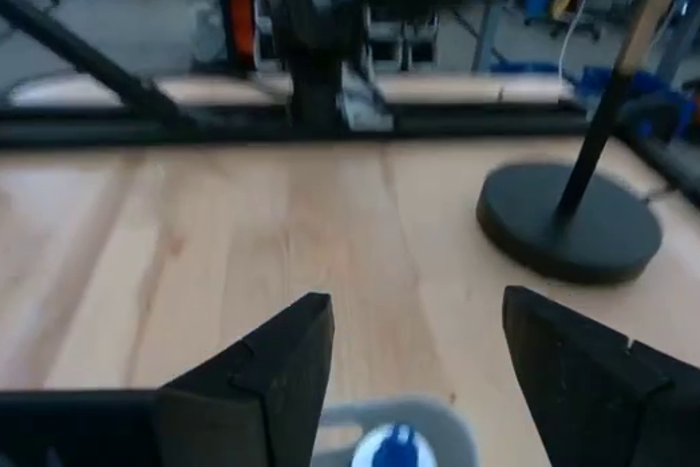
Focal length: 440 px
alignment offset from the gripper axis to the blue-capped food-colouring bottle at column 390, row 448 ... left by 7 millimeters, down by 48 millimeters
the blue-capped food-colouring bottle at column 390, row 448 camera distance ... 125 millimeters
